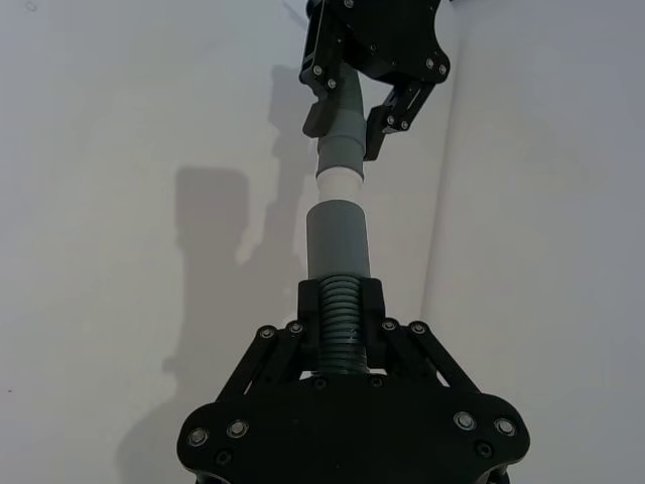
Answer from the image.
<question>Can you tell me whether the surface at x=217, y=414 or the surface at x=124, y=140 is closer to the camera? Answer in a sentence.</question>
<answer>Between the surface at x=217, y=414 and the surface at x=124, y=140, the one closer to the camera is the surface at x=217, y=414.</answer>
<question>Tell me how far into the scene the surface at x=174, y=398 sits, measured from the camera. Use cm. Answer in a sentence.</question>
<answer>The surface at x=174, y=398 is at a depth of 28.4 cm.</answer>
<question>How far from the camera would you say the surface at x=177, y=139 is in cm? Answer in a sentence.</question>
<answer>From where the picture was taken, the surface at x=177, y=139 is about 30.8 cm away.</answer>
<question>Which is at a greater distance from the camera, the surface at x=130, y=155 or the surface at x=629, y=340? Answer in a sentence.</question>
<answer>Of the surface at x=130, y=155 and the surface at x=629, y=340, the more distant from the viewpoint is the surface at x=629, y=340.</answer>
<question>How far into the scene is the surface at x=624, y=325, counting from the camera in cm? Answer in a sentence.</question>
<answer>The photo places the surface at x=624, y=325 at a depth of 35.6 cm.</answer>
